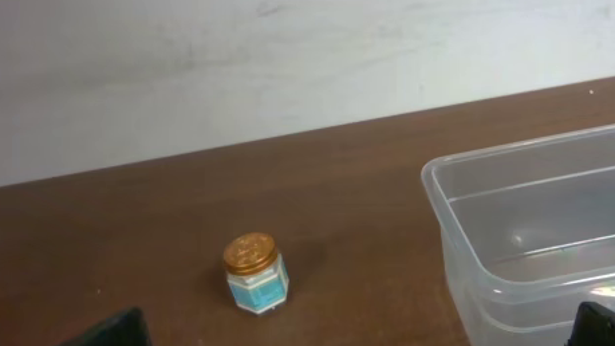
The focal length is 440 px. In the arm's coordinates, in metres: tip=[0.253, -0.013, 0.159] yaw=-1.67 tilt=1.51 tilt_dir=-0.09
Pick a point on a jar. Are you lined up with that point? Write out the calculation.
Jar: pixel (257, 278)
Spot straight below the gripper: below the image
Gap right in the image ≈ -0.096 m
Gap up in the image ≈ 0.171 m
Image right, in the arm's axes = (cos(yaw), sin(yaw)) = (cos(-1.67), sin(-1.67)) = (-0.099, -0.995)
Image up, in the arm's axes = (-sin(yaw), cos(yaw)) = (0.995, -0.099)
Move = gap right * image right + gap up * image up = -0.096 * (-0.099, -0.995) + 0.171 * (0.995, -0.099) = (0.180, 0.079) m
New position = tip + move = (0.253, -0.013) + (0.180, 0.079) = (0.433, 0.066) m
Length of the move = sqrt(0.180^2 + 0.079^2) = 0.197 m
Lined up (within 0.02 m)? 0.197 >= 0.02, so no
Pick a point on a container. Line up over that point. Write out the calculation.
Container: pixel (575, 211)
Spot straight below the gripper: below the image
Gap right in the image ≈ 0.145 m
Gap up in the image ≈ 0.211 m
Image right, in the arm's axes = (cos(yaw), sin(yaw)) = (cos(-1.67), sin(-1.67)) = (-0.099, -0.995)
Image up, in the arm's axes = (-sin(yaw), cos(yaw)) = (0.995, -0.099)
Move = gap right * image right + gap up * image up = 0.145 * (-0.099, -0.995) + 0.211 * (0.995, -0.099) = (0.196, -0.165) m
New position = tip + move = (0.253, -0.013) + (0.196, -0.165) = (0.449, -0.178) m
Length of the move = sqrt(0.196^2 + (-0.165)^2) = 0.256 m
Lined up to begin with (within 0.02 m)? 0.256 >= 0.02, so no
